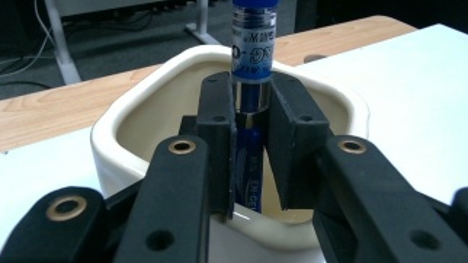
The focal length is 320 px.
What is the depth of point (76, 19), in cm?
186.6
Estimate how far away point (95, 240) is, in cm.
5.3
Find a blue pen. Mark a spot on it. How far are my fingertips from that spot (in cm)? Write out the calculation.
Where the fingertips would meet: pixel (253, 119), depth: about 11.2 cm
Blue pen: pixel (252, 70), depth: about 8.2 cm
Ahead = object depth - fingertip depth = 8.2 - 11.2 = -3.0 cm
Right of the fingertips: about -0.3 cm
Down from the fingertips: about -1.3 cm
Straight-line distance = sqrt(ahead^2 + right^2 + down^2) = sqrt((-3.0)^2 + (-0.3)^2 + (-1.3)^2) = 3.3 cm
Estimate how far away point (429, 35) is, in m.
0.46
